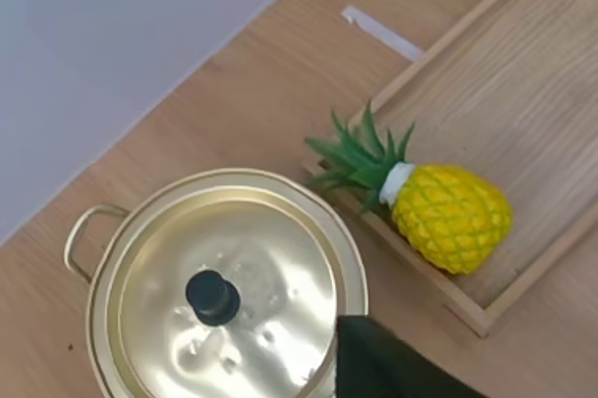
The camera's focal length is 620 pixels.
Q: Which side of the yellow toy pineapple needs a block so the black knob can't slide sideways into it, right or left, from the camera's view?
A. right B. left
A: B
Q: In a list sorted by increasing x-coordinate, would an object exactly at the image centre come before or after the yellow toy pineapple?
A. before B. after
A: A
